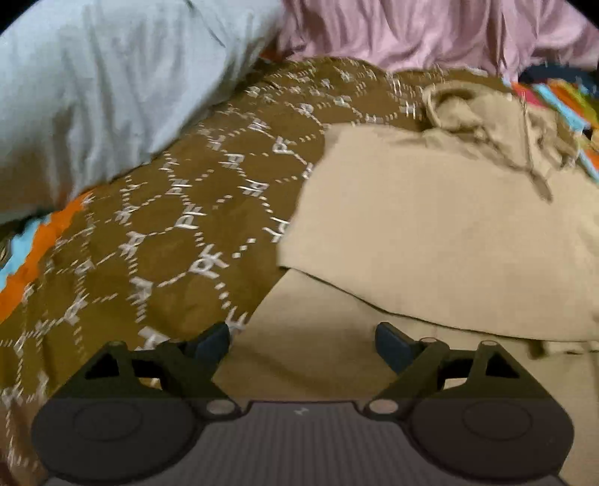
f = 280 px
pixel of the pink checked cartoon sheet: pink checked cartoon sheet not found
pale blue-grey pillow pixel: (x=112, y=74)
